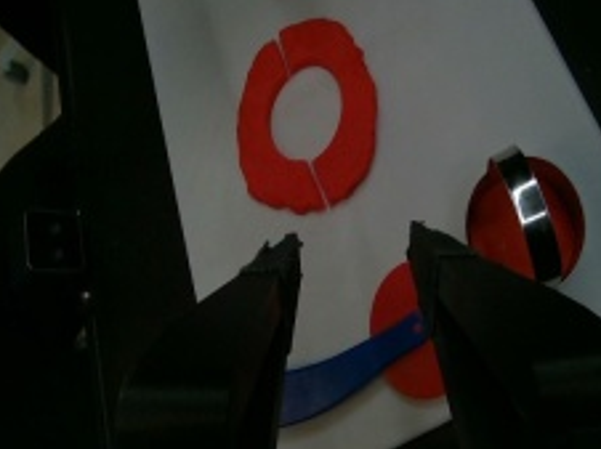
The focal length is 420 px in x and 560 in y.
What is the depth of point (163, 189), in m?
0.357
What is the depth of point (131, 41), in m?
0.411
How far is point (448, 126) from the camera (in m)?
0.271
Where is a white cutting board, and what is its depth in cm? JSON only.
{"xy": [464, 65], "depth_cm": 27.5}
